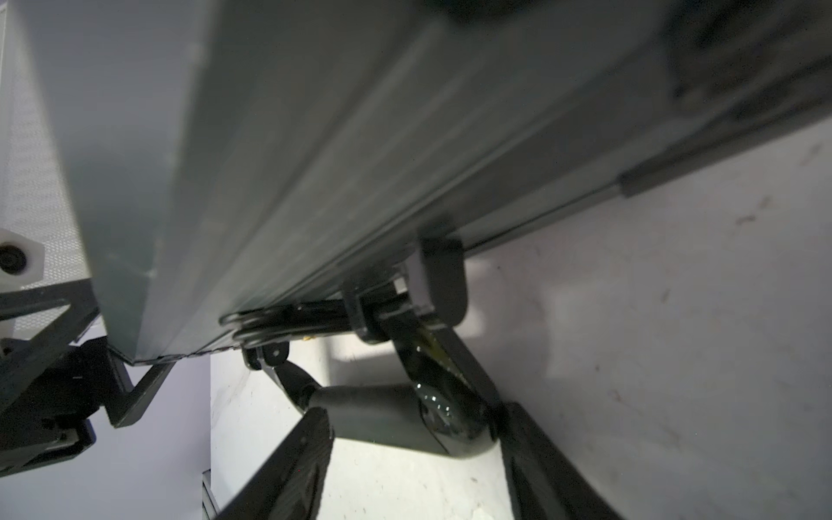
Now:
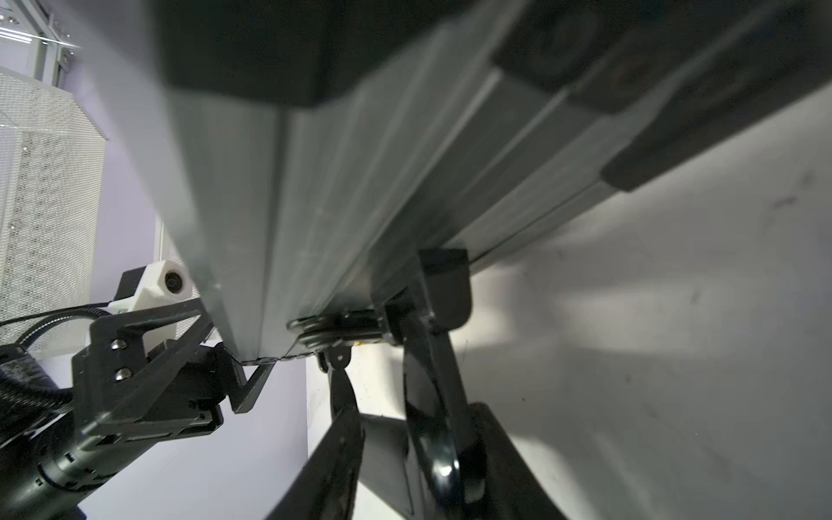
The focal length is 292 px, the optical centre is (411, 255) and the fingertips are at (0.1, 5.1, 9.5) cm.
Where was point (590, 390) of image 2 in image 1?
[562, 379]
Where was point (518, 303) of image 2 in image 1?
[491, 296]
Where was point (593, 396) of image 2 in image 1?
[564, 385]
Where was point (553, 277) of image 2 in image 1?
[529, 272]
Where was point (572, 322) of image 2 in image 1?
[546, 315]
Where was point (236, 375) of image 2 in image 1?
[117, 380]
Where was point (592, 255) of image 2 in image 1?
[567, 254]
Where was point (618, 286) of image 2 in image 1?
[592, 283]
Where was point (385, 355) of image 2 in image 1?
[326, 347]
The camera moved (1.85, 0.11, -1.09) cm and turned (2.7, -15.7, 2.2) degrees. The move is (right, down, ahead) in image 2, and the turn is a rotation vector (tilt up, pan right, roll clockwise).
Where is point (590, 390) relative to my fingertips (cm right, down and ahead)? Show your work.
Same point in image 1: (562, 379)
Lens distortion: small
With the camera's turn undone = (562, 379) rotated by (-2.7, 15.7, -2.2) degrees = (696, 416)
Parallax in x = 696 − 590 = 106 px
Pixels from centre = 696 − 411 = 285 px
Depth = (focal length × move right − pixels from centre × move ahead) ÷ parallax = (292 × 1.85 − 285 × (-1.09)) ÷ 106 = (540.2 − (-310.65)) ÷ 106 = 850.85 ÷ 106 = 8.0 cm
Right of the camera ≈ 4.9 cm
Down from the camera ≈ 3.5 cm
From the fingertips = (right, down, depth) − fingertips = (4.9, 3.5, 8.0) − (0.1, 5.1, 9.5) = (4.8, -1.6, -1.5) cm
Between the fingers? no
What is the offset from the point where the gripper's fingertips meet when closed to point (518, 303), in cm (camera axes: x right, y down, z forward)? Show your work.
Same point in image 1: (491, 296)
Lens distortion: small
With the camera's turn undone = (491, 296) rotated by (-2.7, 15.7, -2.2) degrees = (590, 311)
Parallax in x = 590 − 518 = 72 px
Pixels from centre = 590 − 411 = 179 px
Depth = (focal length × move right − pixels from centre × move ahead) ÷ parallax = (292 × 1.85 − 179 × (-1.09)) ÷ 72 = (540.2 − (-195.11)) ÷ 72 = 735.31 ÷ 72 = 10.2 cm
Right of the camera = (x − centre x) × depth ÷ focal length = (518 − 411) × 10.2 ÷ 292 = 3.7 cm
Down from the camera = (y − centre y) × depth ÷ focal length = (303 − 255) × 10.2 ÷ 292 = 1.7 cm
From the fingertips = (right, down, depth) − fingertips = (3.7, 1.7, 10.2) − (0.1, 5.1, 9.5) = (3.6, -3.4, 0.7) cm
Between the fingers? no
